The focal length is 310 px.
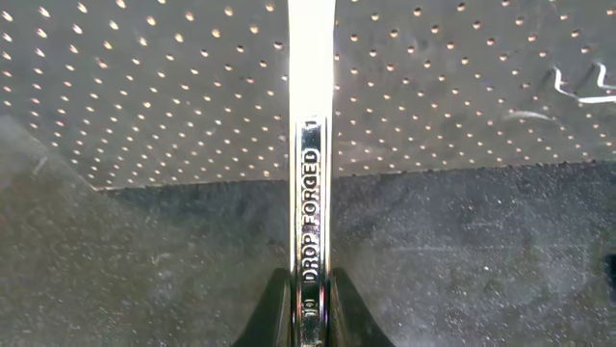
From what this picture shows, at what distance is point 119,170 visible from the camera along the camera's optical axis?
33.2cm

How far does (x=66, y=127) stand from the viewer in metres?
0.280

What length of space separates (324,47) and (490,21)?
0.582 feet

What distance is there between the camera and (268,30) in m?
0.203

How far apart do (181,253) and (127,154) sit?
0.113 metres

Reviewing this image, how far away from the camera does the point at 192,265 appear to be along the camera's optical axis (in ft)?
0.998

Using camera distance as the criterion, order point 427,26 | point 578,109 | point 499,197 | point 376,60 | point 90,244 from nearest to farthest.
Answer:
point 427,26 < point 376,60 < point 578,109 < point 499,197 < point 90,244

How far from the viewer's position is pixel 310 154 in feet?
0.255

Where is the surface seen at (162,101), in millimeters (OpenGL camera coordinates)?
(-114, 59, -254)

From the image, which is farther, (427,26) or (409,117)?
(409,117)

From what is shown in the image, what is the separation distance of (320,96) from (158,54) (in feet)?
0.621

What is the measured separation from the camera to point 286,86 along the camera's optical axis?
0.783 feet

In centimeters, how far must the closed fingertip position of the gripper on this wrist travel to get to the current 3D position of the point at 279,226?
21.8

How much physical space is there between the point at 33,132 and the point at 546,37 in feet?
1.375

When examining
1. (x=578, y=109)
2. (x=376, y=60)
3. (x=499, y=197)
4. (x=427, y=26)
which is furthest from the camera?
(x=499, y=197)

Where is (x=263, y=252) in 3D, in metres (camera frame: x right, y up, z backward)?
(-0.037, -0.075, -0.302)

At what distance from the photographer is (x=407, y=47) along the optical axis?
21.0 cm

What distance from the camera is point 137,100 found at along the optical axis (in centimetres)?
25.3

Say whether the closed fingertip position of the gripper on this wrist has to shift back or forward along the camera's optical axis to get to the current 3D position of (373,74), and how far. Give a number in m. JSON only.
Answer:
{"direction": "forward", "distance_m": 0.132}

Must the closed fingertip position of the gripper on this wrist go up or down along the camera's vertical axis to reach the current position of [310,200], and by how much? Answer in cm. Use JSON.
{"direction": "up", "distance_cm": 2.9}

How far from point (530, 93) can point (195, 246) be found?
0.323m

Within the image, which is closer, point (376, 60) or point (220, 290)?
point (376, 60)

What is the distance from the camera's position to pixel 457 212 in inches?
11.68

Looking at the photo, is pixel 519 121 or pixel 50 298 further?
pixel 50 298

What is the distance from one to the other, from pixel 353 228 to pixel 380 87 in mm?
136

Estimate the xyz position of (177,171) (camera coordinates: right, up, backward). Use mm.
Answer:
(-133, 3, -332)

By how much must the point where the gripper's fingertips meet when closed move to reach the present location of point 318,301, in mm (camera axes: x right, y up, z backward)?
(4, 2, 13)
